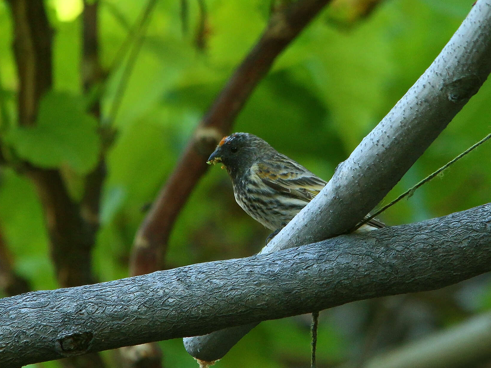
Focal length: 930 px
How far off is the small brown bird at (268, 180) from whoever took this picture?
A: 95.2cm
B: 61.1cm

B

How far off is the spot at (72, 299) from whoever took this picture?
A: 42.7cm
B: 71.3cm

A

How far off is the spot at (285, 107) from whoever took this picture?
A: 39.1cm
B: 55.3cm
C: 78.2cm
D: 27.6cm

C

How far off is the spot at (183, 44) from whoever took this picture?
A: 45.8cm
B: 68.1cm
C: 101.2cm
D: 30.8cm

B

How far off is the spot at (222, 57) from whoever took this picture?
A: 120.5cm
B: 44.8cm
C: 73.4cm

C

